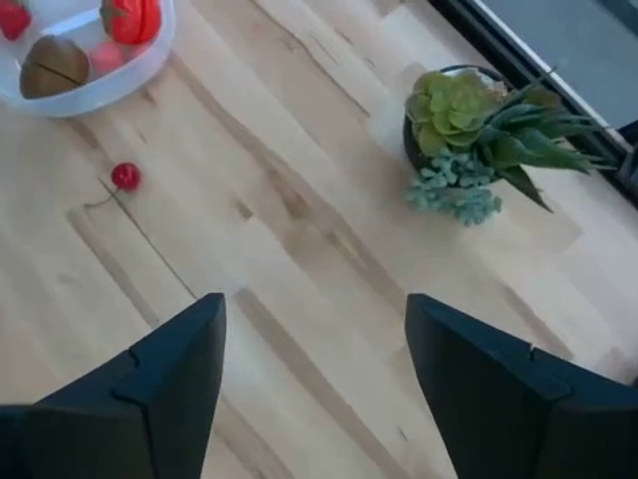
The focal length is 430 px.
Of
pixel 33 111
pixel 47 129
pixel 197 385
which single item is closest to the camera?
pixel 197 385

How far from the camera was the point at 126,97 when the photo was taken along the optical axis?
0.39 meters

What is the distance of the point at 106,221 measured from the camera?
1.223 ft

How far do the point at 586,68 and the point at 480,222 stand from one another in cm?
145.4

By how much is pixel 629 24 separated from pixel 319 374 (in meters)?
1.80

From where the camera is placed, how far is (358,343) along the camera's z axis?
1.231 ft

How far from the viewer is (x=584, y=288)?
402 millimetres

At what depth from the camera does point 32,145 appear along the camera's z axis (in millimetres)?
378

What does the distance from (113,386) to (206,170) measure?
0.35 meters

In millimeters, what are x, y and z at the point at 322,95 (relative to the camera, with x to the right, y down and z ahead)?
(2, -137, 412)

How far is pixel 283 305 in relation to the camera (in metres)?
0.38

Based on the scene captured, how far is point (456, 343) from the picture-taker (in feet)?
0.28

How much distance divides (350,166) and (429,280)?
124mm

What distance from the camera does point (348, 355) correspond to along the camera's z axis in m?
0.37

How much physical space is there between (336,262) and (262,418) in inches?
5.73

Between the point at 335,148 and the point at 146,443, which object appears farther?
the point at 335,148

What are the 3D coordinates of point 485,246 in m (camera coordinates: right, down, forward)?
(0.149, 0.007, 0.400)

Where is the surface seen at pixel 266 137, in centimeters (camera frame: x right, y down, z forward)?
(-4.9, -9.4, 39.9)

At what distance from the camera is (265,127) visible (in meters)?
0.40

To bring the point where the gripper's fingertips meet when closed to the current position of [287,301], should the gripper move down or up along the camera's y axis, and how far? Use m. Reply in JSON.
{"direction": "down", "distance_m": 0.035}

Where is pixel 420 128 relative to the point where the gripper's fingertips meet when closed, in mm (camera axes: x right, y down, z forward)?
(76, -105, 235)

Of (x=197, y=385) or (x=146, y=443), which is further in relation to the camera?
(x=197, y=385)

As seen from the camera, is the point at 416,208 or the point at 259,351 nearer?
the point at 259,351

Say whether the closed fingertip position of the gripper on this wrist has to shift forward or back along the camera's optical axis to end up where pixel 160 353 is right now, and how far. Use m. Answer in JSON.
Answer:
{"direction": "back", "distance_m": 0.039}

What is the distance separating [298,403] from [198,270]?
0.14 metres

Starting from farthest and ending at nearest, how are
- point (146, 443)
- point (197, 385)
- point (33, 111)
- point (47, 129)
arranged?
point (47, 129)
point (33, 111)
point (197, 385)
point (146, 443)

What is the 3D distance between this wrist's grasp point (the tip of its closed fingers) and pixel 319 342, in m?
0.27
